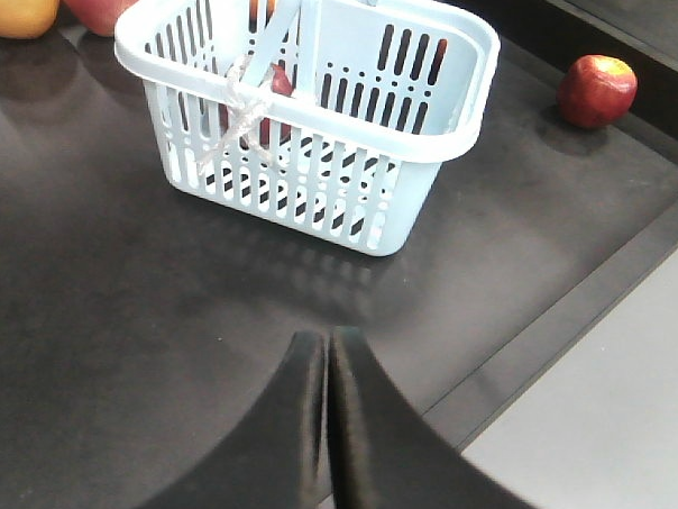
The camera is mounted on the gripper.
Input: I'd like the distance from the camera to the spot at (404, 126).
Output: about 23 in
Input: From the camera, how far is the spot at (428, 32)?
Output: about 18 in
Input: Need the farther of the spot at (485, 297) and the spot at (12, 432) from the camera.
Output: the spot at (485, 297)
Input: Depth of the spot at (539, 225) from the viewer?
Output: about 21 in
Input: Tell me the distance from the viewpoint to the spot at (174, 155).
Output: about 18 in
Input: The spot at (500, 380) from the spot at (539, 225), distance?
Output: about 9 in
